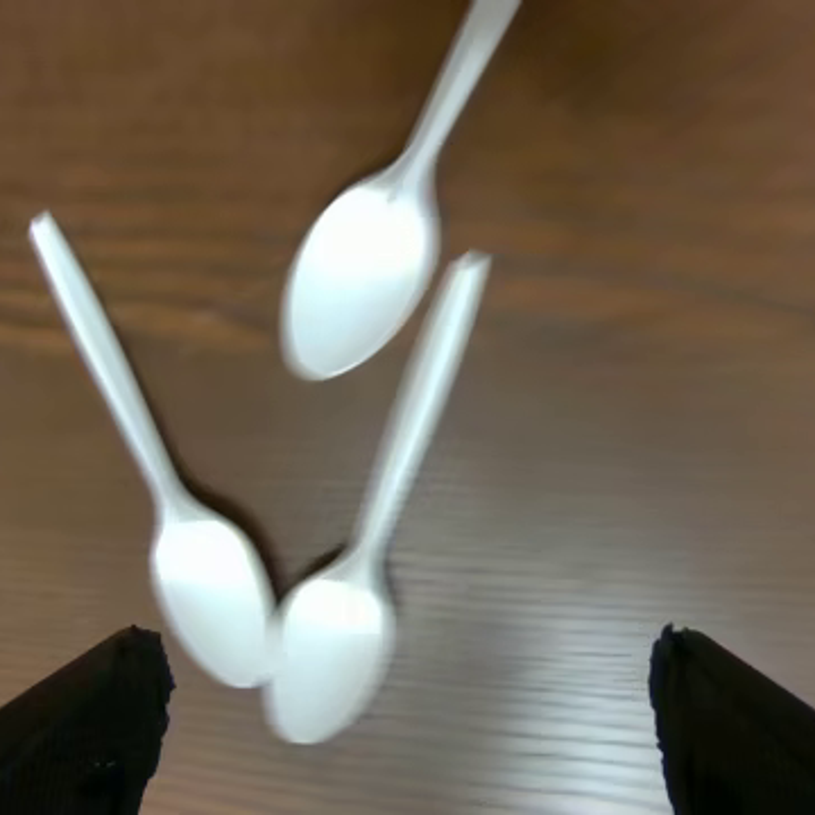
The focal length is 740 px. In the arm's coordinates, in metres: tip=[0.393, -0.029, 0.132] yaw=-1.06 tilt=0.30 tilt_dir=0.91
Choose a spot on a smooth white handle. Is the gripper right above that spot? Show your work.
Smooth white handle: pixel (75, 297)
Where the gripper would land: (452, 436)
Offset right in the picture ≈ -0.124 m
Offset up in the picture ≈ 0.042 m
Picture right, in the arm's axes = (cos(yaw), sin(yaw)) = (cos(-1.06), sin(-1.06)) = (0.489, -0.872)
Picture up, in the arm's axes = (-sin(yaw), cos(yaw)) = (0.872, 0.489)
Move = offset right · picture right + offset up · picture up = -0.124 · (0.489, -0.872) + 0.042 · (0.872, 0.489) = (-0.024, 0.129) m
Goal = tip + move = (0.393, -0.029) + (-0.024, 0.129) = (0.369, 0.100) m
Distance to move = √((-0.024)² + 0.129²) = 0.131 m
Lined up (within 0.02 m)? 0.131 ≥ 0.02, so no
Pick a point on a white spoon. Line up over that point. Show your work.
White spoon: pixel (207, 569)
Where the gripper would land: (452, 436)
Offset right in the picture ≈ -0.080 m
Offset up in the picture ≈ -0.046 m
Picture right, in the arm's axes = (cos(yaw), sin(yaw)) = (cos(-1.06), sin(-1.06)) = (0.489, -0.872)
Picture up, in the arm's axes = (-sin(yaw), cos(yaw)) = (0.872, 0.489)
Move = offset right · picture right + offset up · picture up = -0.080 · (0.489, -0.872) + (-0.046) · (0.872, 0.489) = (-0.079, 0.047) m
Goal = tip + move = (0.393, -0.029) + (-0.079, 0.047) = (0.314, 0.018) m
Distance to move = √((-0.079)² + 0.047²) = 0.092 m
Lined up to begin with (within 0.02 m)? 0.092 ≥ 0.02, so no
